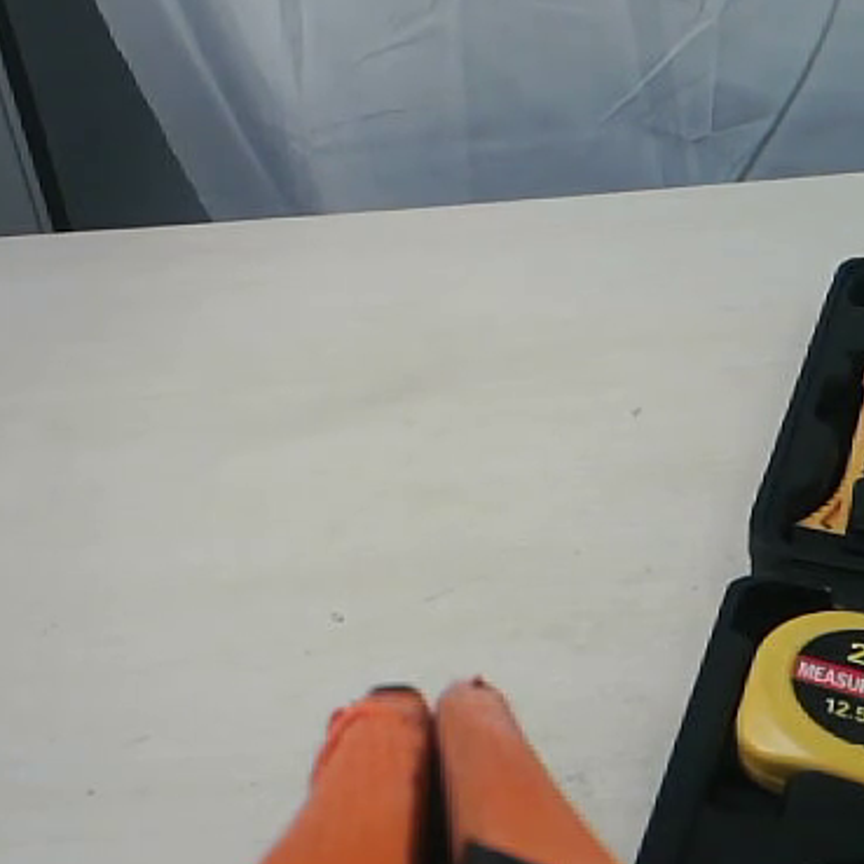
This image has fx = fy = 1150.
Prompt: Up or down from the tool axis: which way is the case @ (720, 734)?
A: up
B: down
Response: B

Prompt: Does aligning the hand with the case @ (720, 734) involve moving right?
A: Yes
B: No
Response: A

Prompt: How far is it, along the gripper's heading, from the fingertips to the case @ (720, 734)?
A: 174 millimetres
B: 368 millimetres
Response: A

